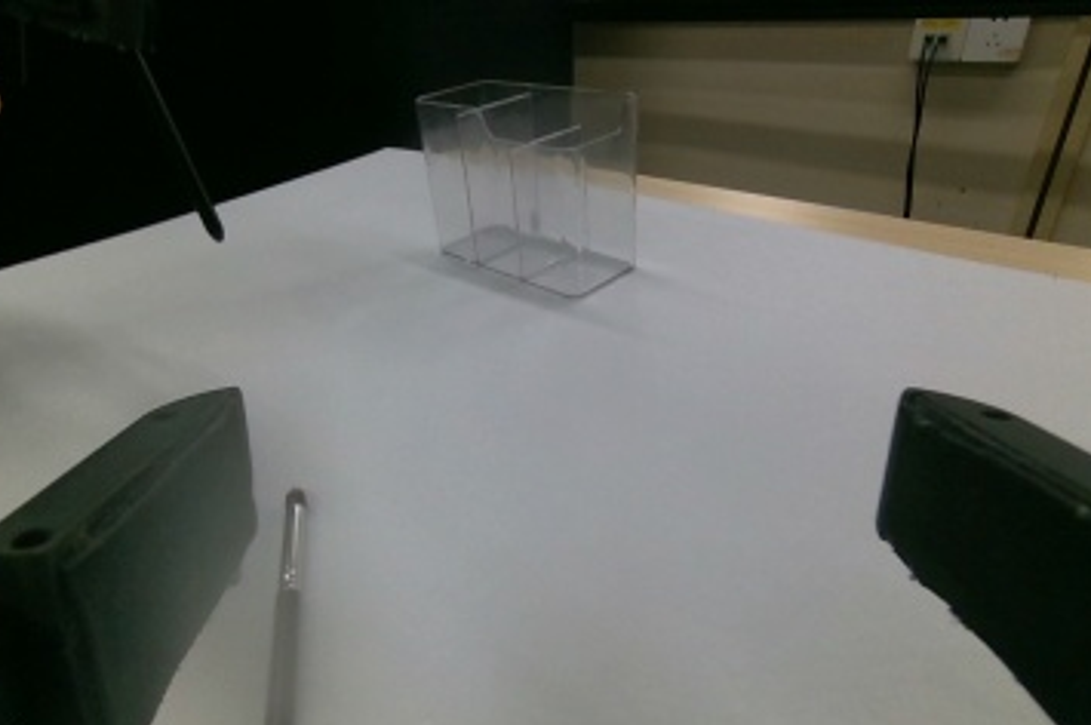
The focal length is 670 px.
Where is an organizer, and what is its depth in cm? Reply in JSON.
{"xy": [533, 145], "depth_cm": 34.4}
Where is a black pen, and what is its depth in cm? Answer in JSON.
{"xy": [296, 502], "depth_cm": 25.1}
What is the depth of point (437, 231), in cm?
44.6
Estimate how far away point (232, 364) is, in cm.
35.4
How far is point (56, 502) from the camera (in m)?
0.062
